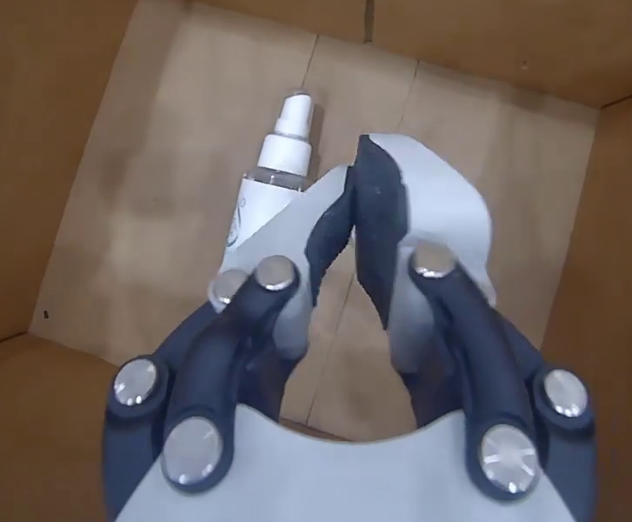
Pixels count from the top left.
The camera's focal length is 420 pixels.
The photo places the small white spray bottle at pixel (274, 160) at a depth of 8.4in.
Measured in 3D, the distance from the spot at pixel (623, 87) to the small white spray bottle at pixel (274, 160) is 7.1in.
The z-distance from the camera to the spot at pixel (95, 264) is 10.3in.
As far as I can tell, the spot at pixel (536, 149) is 8.7in from the camera.
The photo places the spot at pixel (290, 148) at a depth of 8.3in.
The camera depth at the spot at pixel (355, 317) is 9.8in.
